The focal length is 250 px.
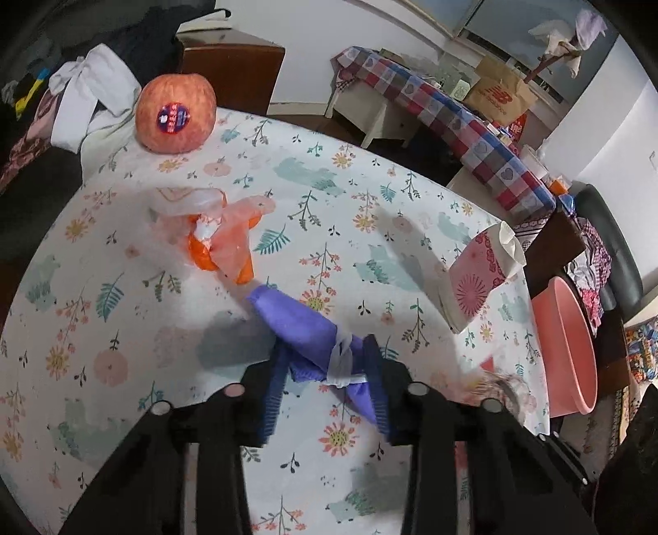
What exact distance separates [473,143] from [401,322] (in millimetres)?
1019

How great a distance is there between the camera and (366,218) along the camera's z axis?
21.7 centimetres

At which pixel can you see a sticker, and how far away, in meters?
(175, 112), 0.138 meters

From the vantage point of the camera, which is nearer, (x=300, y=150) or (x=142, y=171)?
(x=142, y=171)

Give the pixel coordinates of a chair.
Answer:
[51, 182]

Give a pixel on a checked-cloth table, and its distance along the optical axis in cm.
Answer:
(452, 119), 83.0 cm

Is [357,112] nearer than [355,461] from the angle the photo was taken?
No

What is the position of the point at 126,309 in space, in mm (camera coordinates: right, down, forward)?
(-116, 17, 112)

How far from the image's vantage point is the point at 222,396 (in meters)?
0.074

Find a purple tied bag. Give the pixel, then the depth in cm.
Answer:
(306, 329), 11.4 cm

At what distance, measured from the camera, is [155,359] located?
0.354 feet

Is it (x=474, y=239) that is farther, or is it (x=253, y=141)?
(x=253, y=141)

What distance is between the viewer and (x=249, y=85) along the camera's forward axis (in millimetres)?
330

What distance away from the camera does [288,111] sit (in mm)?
1227

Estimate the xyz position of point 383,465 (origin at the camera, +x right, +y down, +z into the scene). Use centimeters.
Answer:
(3.3, 11.1, 12.0)

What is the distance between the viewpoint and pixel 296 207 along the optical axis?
19.4 cm

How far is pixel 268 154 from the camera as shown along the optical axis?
0.217 m

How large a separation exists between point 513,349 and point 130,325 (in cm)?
33.2

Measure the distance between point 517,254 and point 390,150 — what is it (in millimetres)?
1491

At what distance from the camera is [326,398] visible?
0.435 feet

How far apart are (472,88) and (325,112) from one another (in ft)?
2.989
